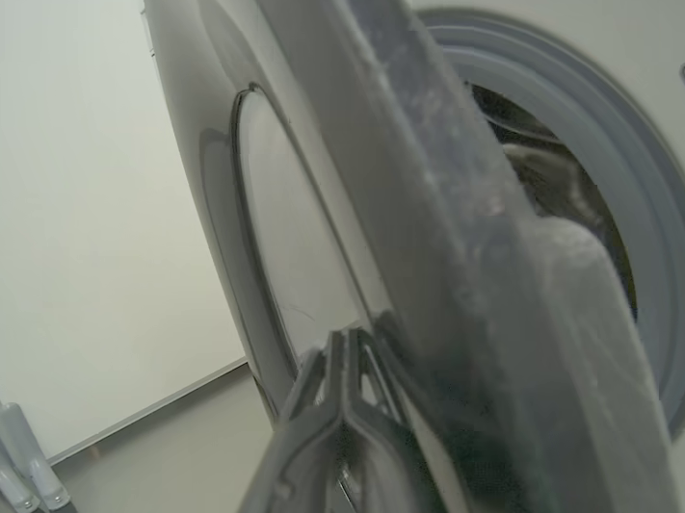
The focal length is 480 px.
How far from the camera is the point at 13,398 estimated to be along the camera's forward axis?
1.017 m

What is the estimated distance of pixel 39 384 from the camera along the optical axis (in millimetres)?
1052

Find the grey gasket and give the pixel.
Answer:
(640,178)

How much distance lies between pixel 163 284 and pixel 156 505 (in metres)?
0.555

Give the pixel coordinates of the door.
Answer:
(428, 226)

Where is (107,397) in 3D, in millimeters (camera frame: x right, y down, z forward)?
(-583, 349, 1154)

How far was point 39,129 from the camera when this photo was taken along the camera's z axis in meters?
1.029

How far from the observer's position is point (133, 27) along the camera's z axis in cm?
115.2

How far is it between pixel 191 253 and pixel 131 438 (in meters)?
0.488

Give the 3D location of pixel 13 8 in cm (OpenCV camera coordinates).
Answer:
(-67.6, -50.9, 98.1)

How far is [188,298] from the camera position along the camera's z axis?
1.286 meters

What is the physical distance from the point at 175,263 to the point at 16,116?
0.470 metres

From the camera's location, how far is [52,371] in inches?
42.13

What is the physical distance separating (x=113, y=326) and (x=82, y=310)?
3.26 inches

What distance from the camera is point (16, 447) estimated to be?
100.2cm

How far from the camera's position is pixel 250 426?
1.049m
